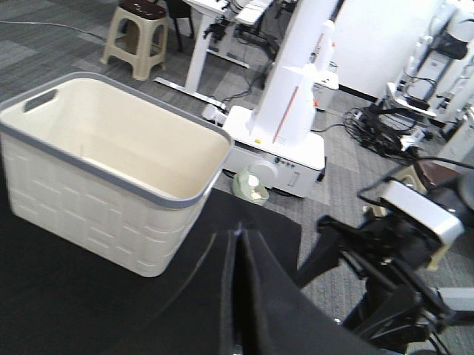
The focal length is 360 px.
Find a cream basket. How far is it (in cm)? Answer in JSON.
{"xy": [111, 214], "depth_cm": 58.8}
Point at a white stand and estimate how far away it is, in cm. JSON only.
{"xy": [285, 126], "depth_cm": 200.6}
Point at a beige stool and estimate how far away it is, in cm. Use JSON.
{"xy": [141, 29], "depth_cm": 266.9}
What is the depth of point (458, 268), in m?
2.143
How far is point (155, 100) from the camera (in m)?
0.741
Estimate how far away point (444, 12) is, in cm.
317.2
